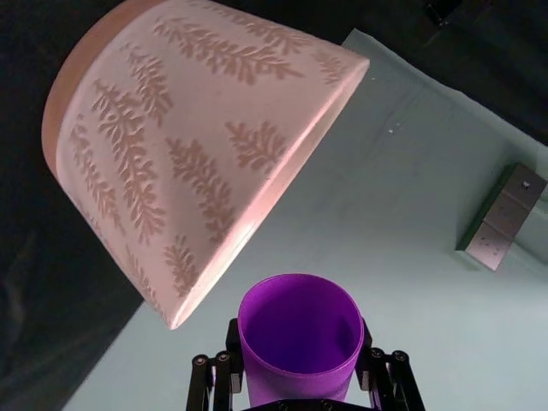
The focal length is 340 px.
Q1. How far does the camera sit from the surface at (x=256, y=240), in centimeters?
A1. Depth: 78.9 centimeters.

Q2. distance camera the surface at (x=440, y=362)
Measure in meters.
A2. Approximately 0.776 meters.

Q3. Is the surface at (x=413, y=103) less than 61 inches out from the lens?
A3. yes

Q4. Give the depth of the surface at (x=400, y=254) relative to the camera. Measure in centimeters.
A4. Maybe 80.2 centimeters.

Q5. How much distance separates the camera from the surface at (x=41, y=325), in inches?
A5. Around 9.4 inches.

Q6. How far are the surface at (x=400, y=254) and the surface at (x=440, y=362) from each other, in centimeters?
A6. About 26.4 centimeters, straight-line.

